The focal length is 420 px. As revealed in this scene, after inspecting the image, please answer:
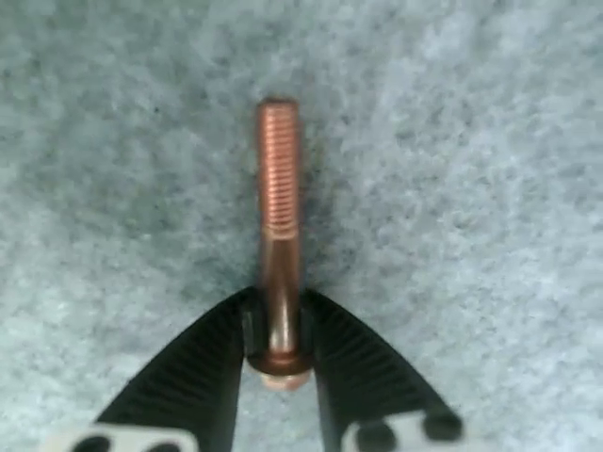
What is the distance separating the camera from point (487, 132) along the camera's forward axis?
0.103m

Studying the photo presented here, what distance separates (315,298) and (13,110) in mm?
85

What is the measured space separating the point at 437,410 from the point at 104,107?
0.308ft

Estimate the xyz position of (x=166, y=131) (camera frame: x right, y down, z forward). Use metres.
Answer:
(-0.031, -0.022, 0.099)

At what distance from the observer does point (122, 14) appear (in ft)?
0.284

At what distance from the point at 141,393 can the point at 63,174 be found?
0.055 meters

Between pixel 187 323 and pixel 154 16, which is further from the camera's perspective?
pixel 187 323

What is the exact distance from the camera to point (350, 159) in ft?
0.343

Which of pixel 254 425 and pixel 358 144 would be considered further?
pixel 254 425

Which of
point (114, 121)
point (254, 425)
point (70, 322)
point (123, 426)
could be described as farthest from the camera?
point (254, 425)

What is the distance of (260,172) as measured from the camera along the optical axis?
0.100 m

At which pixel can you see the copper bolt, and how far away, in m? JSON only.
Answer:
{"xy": [280, 208], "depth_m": 0.099}

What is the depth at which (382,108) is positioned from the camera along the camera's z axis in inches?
3.89

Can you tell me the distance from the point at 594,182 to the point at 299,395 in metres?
0.108

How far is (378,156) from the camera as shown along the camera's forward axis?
0.342 ft

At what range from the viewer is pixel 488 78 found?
0.097 meters

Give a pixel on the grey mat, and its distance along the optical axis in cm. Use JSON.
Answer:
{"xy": [490, 141], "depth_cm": 10.4}

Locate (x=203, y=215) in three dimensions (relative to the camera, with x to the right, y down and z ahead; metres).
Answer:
(-0.025, -0.003, 0.110)

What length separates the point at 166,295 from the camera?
12.1 centimetres
